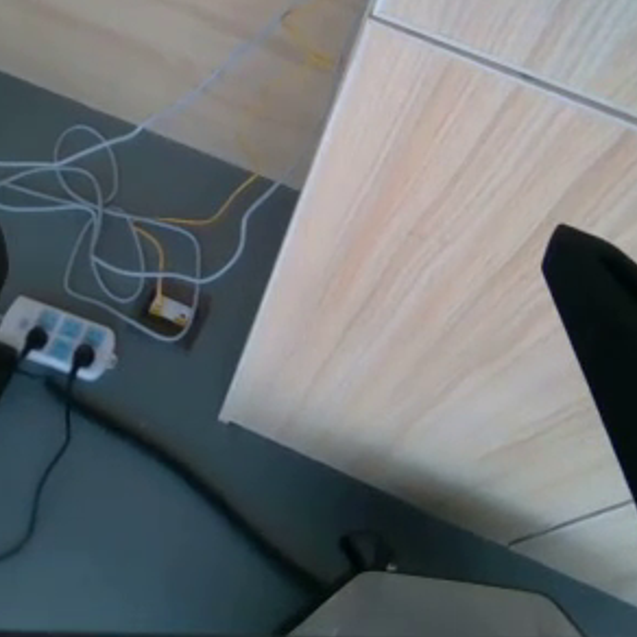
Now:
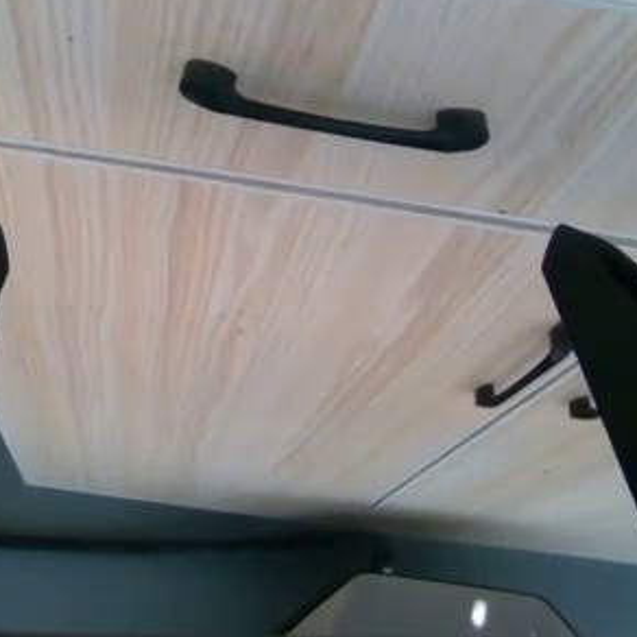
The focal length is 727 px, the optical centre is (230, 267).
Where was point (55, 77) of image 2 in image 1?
[588, 12]
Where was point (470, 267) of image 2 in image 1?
out of view
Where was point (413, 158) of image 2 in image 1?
out of view
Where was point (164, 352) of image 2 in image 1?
[475, 301]
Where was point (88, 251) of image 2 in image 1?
[484, 182]
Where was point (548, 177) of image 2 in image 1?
out of view
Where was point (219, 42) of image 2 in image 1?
out of view
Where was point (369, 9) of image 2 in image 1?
out of view
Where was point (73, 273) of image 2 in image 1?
[451, 201]
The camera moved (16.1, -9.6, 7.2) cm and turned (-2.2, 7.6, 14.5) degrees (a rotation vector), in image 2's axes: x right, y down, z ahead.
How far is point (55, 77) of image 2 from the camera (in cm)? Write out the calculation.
In image 1: (588, 12)
Lens distortion: small
Corrected for the turn = (588, 12) rotated by (2.2, -7.6, -14.5) degrees = (406, -74)
Parallax in x = 406 - 55 = 351 px
Pixels from centre = 406 - 230 = 176 px
Depth = (focal length × move right - pixels from centre × move ahead) / parallax = (727 × 16.1 - 176 × 7.2) / 351 = (11704.7 - 1267.2) / 351 = 10437.5 / 351 = 29.7 cm
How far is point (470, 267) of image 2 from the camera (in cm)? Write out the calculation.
In image 1: out of view, so can't triangulate
Depth by eye ≈ 39.2 cm
